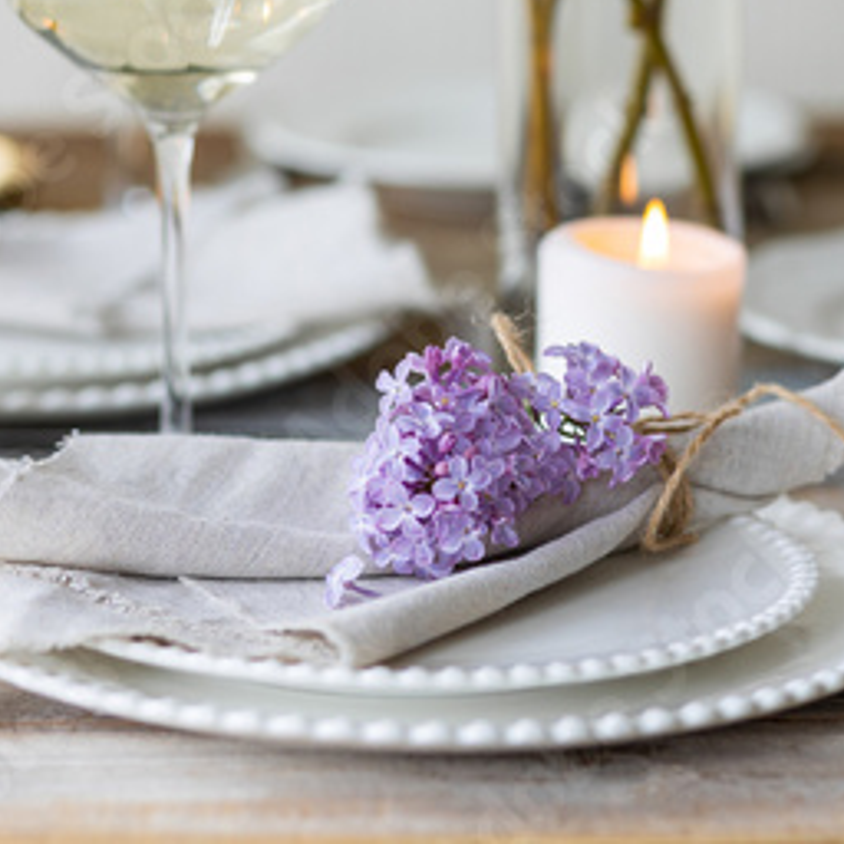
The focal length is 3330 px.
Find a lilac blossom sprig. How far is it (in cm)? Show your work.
Position in the image: (486, 453)
Endpoints: (328, 575), (654, 374)
Size in the image = √((654 - 328)² + (575 - 374)²) = 383 px
Real size ≈ 10.7 cm
Distance from the camera = focal length × real size / size in the image = 3330 × 10.7 / 383 = 93.0 cm
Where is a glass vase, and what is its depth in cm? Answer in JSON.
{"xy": [618, 11], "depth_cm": 129.1}
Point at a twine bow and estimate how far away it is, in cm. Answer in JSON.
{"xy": [703, 430], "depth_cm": 96.7}
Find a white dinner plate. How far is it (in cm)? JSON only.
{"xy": [581, 713], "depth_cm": 87.9}
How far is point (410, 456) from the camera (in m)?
0.920
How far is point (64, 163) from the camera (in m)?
1.618
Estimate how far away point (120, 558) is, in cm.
92.8
